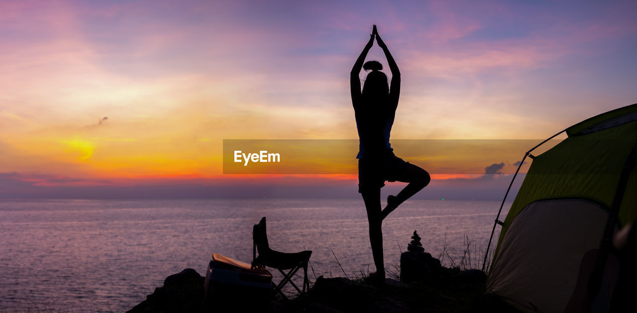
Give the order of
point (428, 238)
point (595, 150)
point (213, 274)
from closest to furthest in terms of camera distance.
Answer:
point (213, 274), point (595, 150), point (428, 238)

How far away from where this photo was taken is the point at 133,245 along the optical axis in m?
68.2

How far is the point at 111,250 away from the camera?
63.9 metres

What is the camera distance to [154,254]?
186ft

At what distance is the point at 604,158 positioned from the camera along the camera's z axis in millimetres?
5270

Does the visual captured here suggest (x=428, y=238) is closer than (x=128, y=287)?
No

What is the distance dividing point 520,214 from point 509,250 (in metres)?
0.66

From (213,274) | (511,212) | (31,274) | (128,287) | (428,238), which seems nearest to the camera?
(213,274)

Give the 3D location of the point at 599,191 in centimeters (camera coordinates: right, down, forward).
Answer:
(348, 43, 500)

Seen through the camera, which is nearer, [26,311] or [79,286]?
[26,311]

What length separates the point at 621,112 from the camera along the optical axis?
585cm

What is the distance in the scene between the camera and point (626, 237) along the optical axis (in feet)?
5.34

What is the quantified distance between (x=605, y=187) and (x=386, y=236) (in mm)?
66835

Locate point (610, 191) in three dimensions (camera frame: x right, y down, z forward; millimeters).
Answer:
(3500, 424, 4836)

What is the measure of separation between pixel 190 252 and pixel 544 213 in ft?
187

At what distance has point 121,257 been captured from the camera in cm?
5662

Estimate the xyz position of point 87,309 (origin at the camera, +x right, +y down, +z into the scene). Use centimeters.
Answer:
(-1760, 1169, 3077)

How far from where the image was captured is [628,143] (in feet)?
16.5

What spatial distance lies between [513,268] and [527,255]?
347mm

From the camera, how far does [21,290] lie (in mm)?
37406

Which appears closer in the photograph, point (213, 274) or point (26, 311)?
point (213, 274)

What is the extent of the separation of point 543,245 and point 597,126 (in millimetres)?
2077

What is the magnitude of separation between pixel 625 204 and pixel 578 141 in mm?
1908
